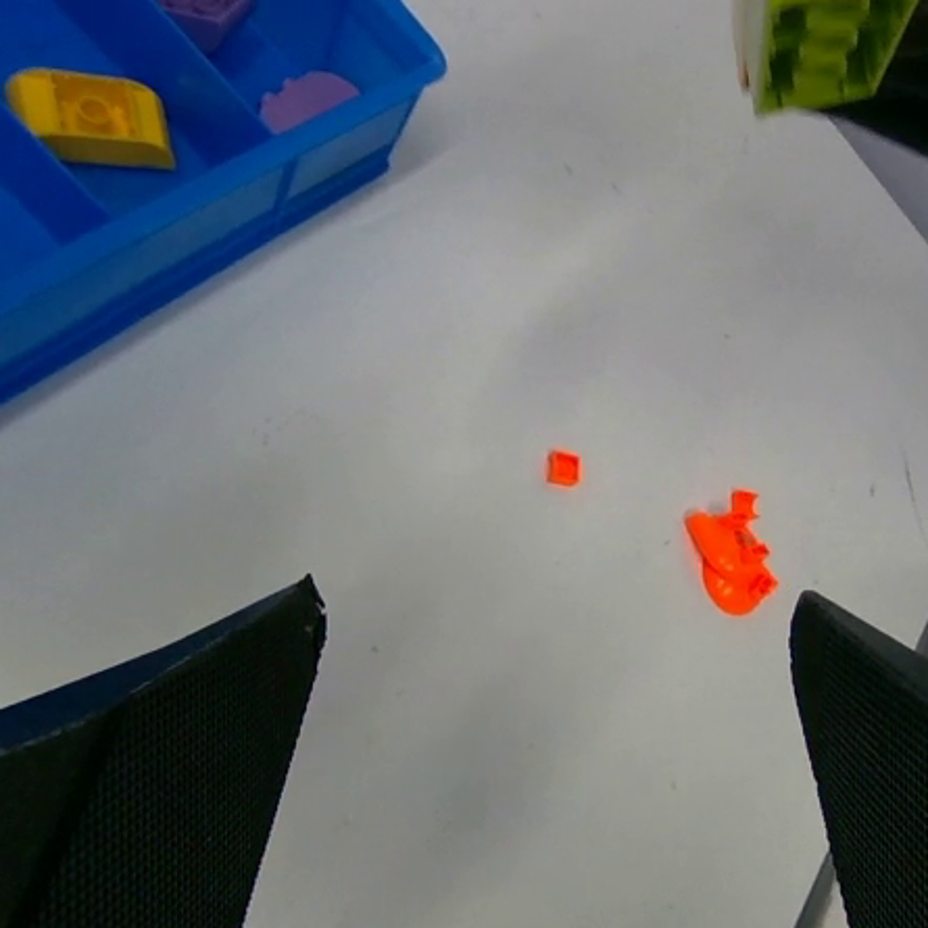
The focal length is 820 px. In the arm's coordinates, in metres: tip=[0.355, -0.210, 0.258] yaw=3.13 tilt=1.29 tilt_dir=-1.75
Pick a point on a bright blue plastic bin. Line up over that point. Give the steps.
Bright blue plastic bin: pixel (36, 282)
Spot straight below the gripper: (294, 721)
Gap right in the picture ≈ -0.117 m
Gap up in the picture ≈ 0.128 m
Picture right, in the arm's axes = (cos(yaw), sin(yaw)) = (cos(3.13), sin(3.13)) = (-1.000, 0.012)
Picture up, in the arm's axes = (-sin(yaw), cos(yaw)) = (-0.012, -1.000)
Move = gap right × picture right + gap up × picture up = -0.117 × (-1.000, 0.012) + 0.128 × (-0.012, -1.000) = (0.115, -0.129) m
Goal = tip + move = (0.355, -0.210) + (0.115, -0.129) = (0.470, -0.339) m
Distance to move = √(0.115² + (-0.129)²) = 0.173 m
Lined up before moving (within 0.02 m)? 0.173 ≥ 0.02, so no
